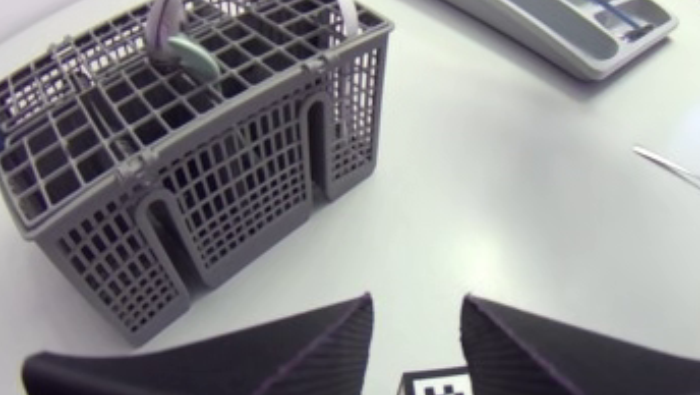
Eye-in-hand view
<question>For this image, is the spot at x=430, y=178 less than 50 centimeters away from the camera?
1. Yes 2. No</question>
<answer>1. Yes</answer>
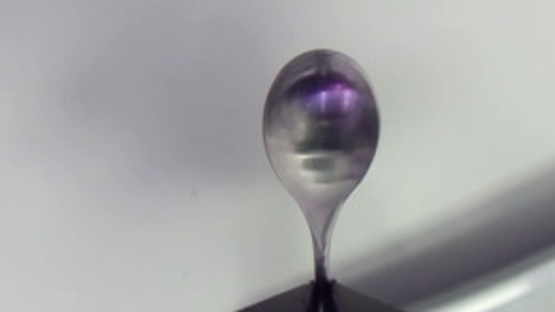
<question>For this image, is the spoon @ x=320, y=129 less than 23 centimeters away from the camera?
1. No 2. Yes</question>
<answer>2. Yes</answer>
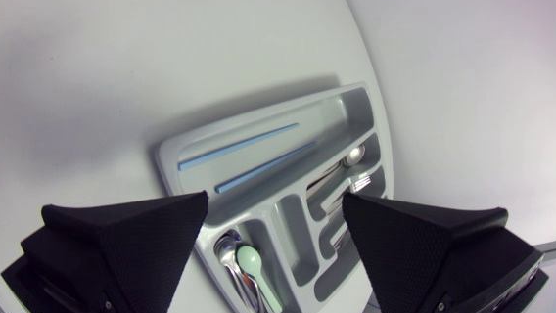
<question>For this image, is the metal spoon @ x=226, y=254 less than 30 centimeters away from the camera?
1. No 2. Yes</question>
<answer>2. Yes</answer>
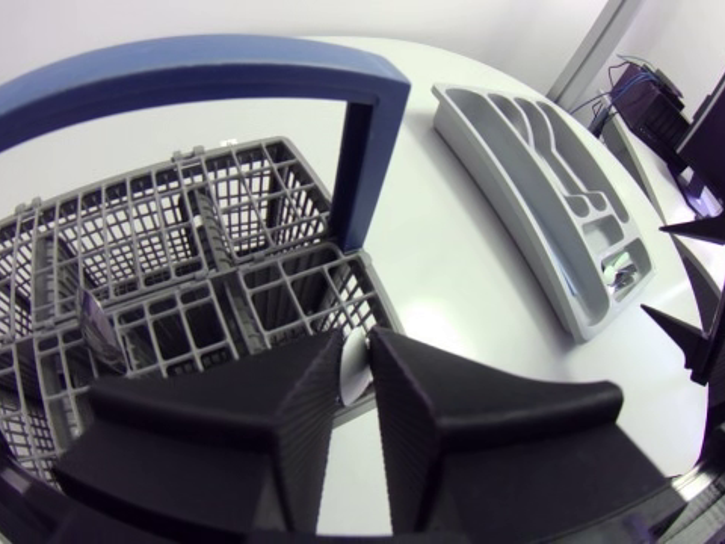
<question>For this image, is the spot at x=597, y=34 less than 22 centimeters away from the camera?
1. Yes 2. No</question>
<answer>2. No</answer>
